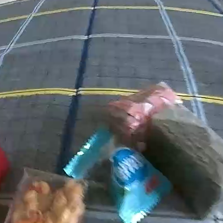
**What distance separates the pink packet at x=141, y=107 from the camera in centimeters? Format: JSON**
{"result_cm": 16.1}

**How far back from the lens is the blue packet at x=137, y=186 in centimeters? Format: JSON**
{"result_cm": 13.7}

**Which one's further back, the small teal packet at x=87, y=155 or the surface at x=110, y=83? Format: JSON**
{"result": "surface at x=110, y=83"}

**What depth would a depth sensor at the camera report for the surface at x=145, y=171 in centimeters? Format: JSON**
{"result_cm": 14.4}

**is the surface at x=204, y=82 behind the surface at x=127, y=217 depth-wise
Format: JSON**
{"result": true}

